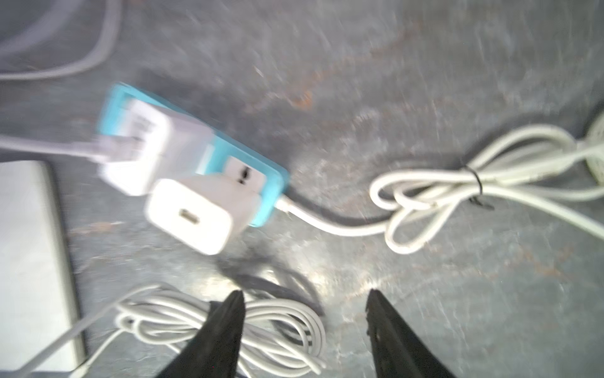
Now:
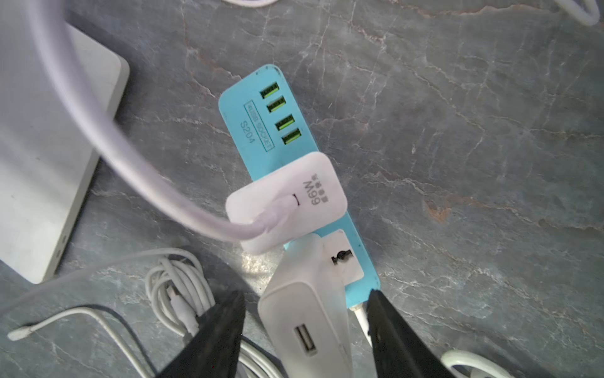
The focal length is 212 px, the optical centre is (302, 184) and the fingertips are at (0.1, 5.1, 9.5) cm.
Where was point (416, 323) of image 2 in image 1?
[345, 189]
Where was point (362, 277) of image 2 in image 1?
[266, 177]
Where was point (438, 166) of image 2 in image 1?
[282, 69]
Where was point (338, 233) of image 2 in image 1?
[230, 160]
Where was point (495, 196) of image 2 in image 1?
[331, 58]
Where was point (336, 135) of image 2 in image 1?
[205, 102]
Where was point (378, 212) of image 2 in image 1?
[267, 132]
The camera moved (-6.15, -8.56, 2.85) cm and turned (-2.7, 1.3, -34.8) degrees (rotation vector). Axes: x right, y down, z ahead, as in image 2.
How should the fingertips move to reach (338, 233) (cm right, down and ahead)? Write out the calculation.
Same point in image 1: (230, 160)
Lens distortion: small
Without the rotation = (230, 160) rotated by (2.7, -1.3, 34.8) degrees = (254, 111)
Disparity in y = 111 - 233 = -122 px
Pixels from centre = 111 - 184 = -73 px
Depth = (focal length * move down - pixels from centre * move ahead) / disparity = (212 * (-8.56) - (-73) * 2.85) / (-122) = (-1814.72 - (-208.05)) / (-122) = -1606.67 / (-122) = 13.2 cm
Right of the camera ~ 2.2 cm
Down from the camera ~ 2.8 cm
Offset = (right, down, depth) - fingertips = (2.2, 2.8, 13.2) - (0.1, 5.1, 9.5) = (2.1, -2.3, 3.7) cm
Would closing now pinch that exact spot? no
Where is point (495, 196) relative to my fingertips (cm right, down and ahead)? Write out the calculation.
Same point in image 1: (331, 58)
Lens distortion: small, but non-square pixels can throw off triangulation
Depth ~ 15.2 cm
Right of the camera = (x - centre x) * depth / focal length = (495 - 302) * 15.2 / 212 = 13.8 cm
Down from the camera = (y - centre y) * depth / focal length = (196 - 184) * 15.2 / 212 = 0.9 cm
Offset = (right, down, depth) - fingertips = (13.8, 0.9, 15.2) - (0.1, 5.1, 9.5) = (13.7, -4.2, 5.7) cm
Would closing now pinch that exact spot? no
